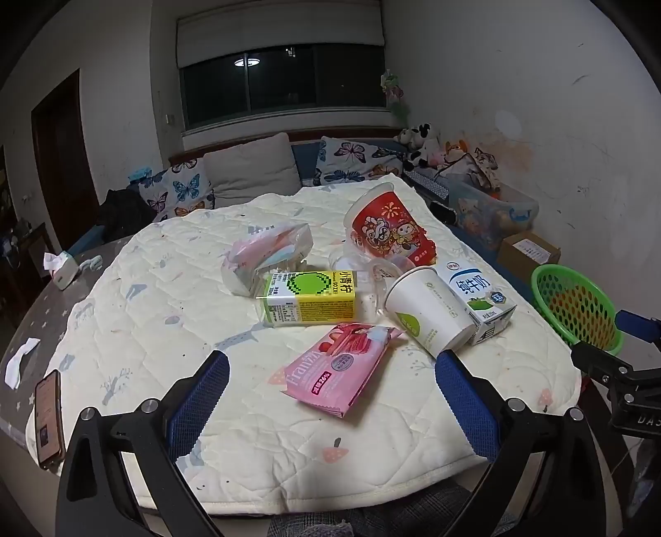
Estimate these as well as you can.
Operator: Figure out whether the white paper cup at x=428, y=312 or the red printed paper tub at x=388, y=227 is nearer the camera. Format: JSON
Robot: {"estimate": "white paper cup"}
Operator: Tell which is farther away: the yellow-and-green drink carton at x=310, y=297 or the cream quilted mat at x=174, y=314. Format: JSON
Robot: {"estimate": "cream quilted mat"}
Operator: The spot at x=333, y=453 or the spot at x=528, y=352, farther from camera? Format: JSON
Robot: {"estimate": "spot at x=528, y=352"}
Operator: the depth at the blue-and-white milk carton at x=479, y=303 in millimeters? Format: JSON
Robot: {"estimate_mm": 245}
Operator: How far do you reckon the white paper cup at x=428, y=312 is from the blue-and-white milk carton at x=479, y=303 in millimeters? Format: JSON
Robot: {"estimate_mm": 73}
Operator: Between the red printed paper tub at x=388, y=227 and the cream quilted mat at x=174, y=314, how far is it in millimeters? Format: JSON
Robot: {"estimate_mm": 325}
Operator: Which of the spot at x=255, y=70 and the spot at x=223, y=175 is at the front, depth-wise? Format: JSON
Robot: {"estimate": "spot at x=223, y=175"}
Operator: Depth estimate for the spot at x=319, y=492, please. (in millimeters) Format: JSON
Robot: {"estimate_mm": 146}
